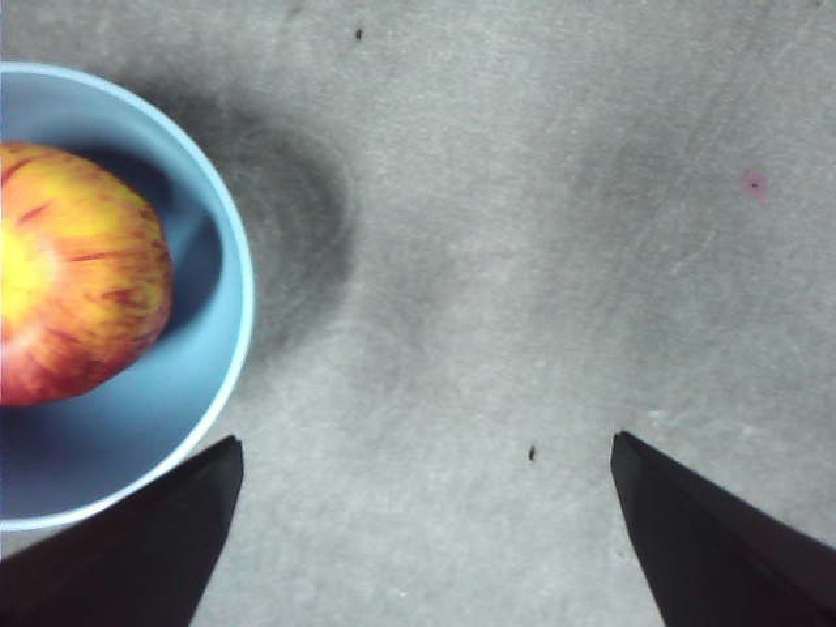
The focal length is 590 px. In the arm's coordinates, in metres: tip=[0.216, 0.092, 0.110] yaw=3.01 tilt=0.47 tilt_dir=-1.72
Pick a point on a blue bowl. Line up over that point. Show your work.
Blue bowl: at (76, 453)
Spot straight below the gripper: (426, 418)
Offset right in the image: about -0.105 m
Offset up in the image: about -0.009 m
Image right, in the arm's axes = (cos(yaw), sin(yaw)) = (cos(3.01), sin(3.01)) = (-0.991, 0.131)
Image up, in the arm's axes = (-sin(yaw), cos(yaw)) = (-0.131, -0.991)
Move = offset right * image right + offset up * image up = -0.105 * (-0.991, 0.131) + (-0.009) * (-0.131, -0.991) = (0.105, -0.005) m
New position = tip + move = (0.216, 0.092) + (0.105, -0.005) = (0.321, 0.087) m
Length of the move = sqrt(0.105^2 + (-0.005)^2) = 0.105 m
Already lined up (within 0.02 m)? 0.105 >= 0.02, so no
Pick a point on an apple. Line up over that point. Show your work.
Apple: at (85, 260)
Spot straight below the gripper: (426, 418)
Offset right in the image: about -0.085 m
Offset up in the image: about 0.042 m
Image right, in the arm's axes = (cos(yaw), sin(yaw)) = (cos(3.01), sin(3.01)) = (-0.991, 0.131)
Image up, in the arm's axes = (-sin(yaw), cos(yaw)) = (-0.131, -0.991)
Move = offset right * image right + offset up * image up = -0.085 * (-0.991, 0.131) + 0.042 * (-0.131, -0.991) = (0.079, -0.053) m
New position = tip + move = (0.216, 0.092) + (0.079, -0.053) = (0.295, 0.039) m
Length of the move = sqrt(0.079^2 + (-0.053)^2) = 0.095 m
Already lined up (within 0.02 m)? 0.095 >= 0.02, so no
